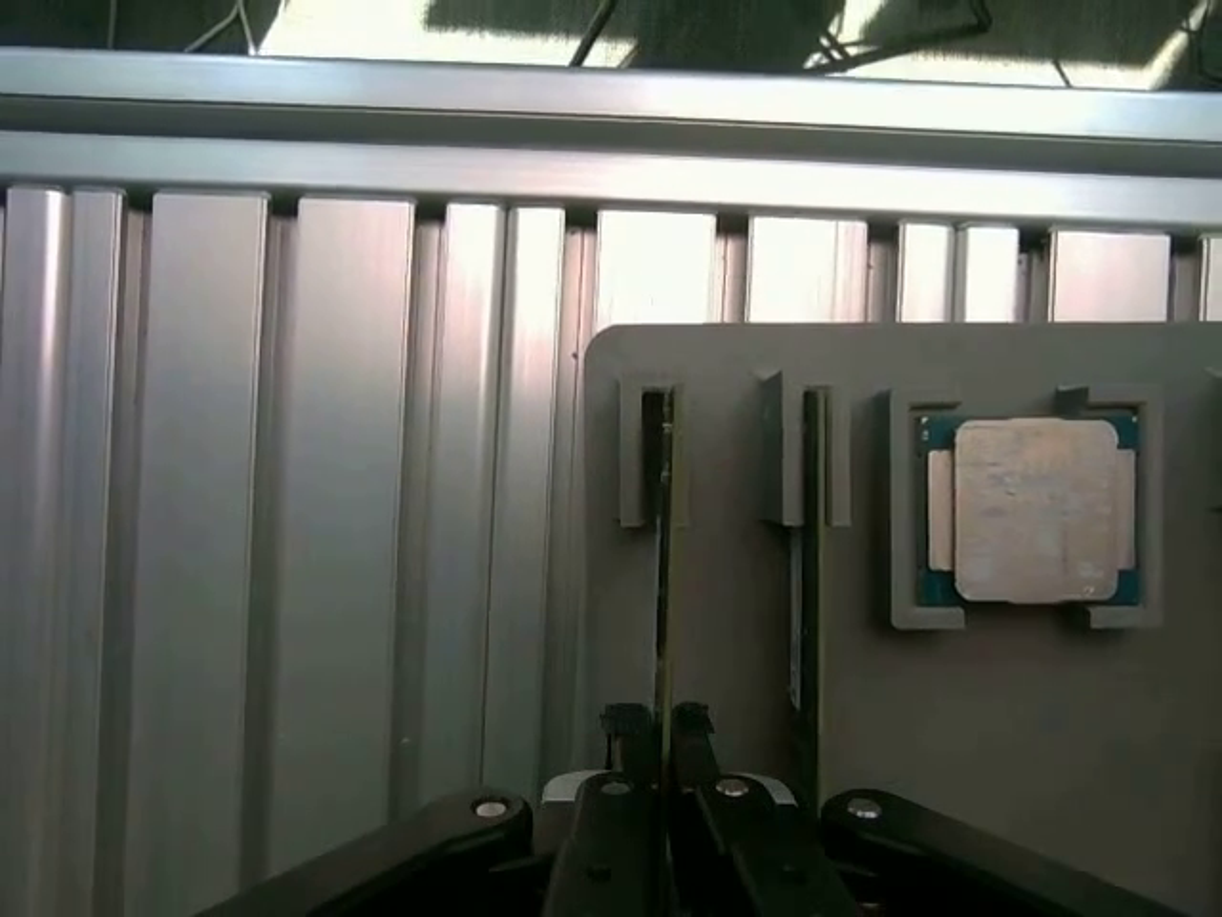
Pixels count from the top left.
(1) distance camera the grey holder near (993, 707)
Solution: It's 18.7 cm away.
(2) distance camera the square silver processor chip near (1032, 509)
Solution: It's 17.4 cm away.
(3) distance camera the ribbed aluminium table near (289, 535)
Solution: It's 19.9 cm away.
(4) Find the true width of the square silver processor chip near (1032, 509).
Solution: 3.9 cm wide.
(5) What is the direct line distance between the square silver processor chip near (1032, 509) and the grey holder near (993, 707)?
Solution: 5.2 cm
